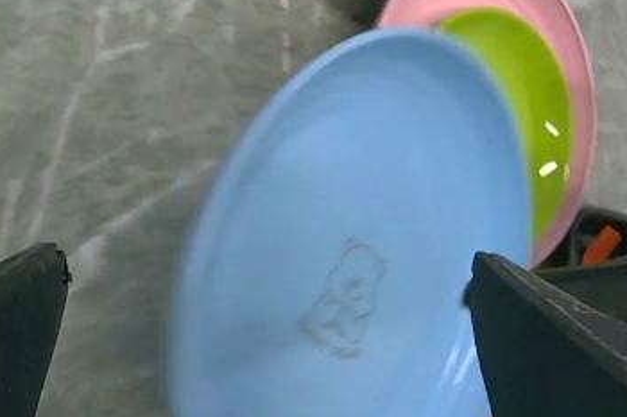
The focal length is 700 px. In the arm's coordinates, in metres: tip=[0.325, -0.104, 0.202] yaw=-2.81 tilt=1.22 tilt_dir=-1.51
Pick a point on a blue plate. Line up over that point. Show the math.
Blue plate: at (326, 391)
Where the gripper would land: (167, 282)
Error right in the image ≈ 0.090 m
Error up in the image ≈ -0.031 m
Image right, in the arm's axes = (cos(yaw), sin(yaw)) = (cos(-2.81), sin(-2.81)) = (-0.946, -0.326)
Image up, in the arm's axes = (-sin(yaw), cos(yaw)) = (0.326, -0.946)
Move = error right × image right + error up × image up = 0.090 × (-0.946, -0.326) + (-0.031) × (0.326, -0.946) = (-0.095, 0.000) m
New position = tip + move = (0.325, -0.104) + (-0.095, 0.000) = (0.230, -0.104) m
Distance to move = √((-0.095)² + 0.000²) = 0.095 m
Lined up to begin with (within 0.02 m)? 0.095 ≥ 0.02, so no
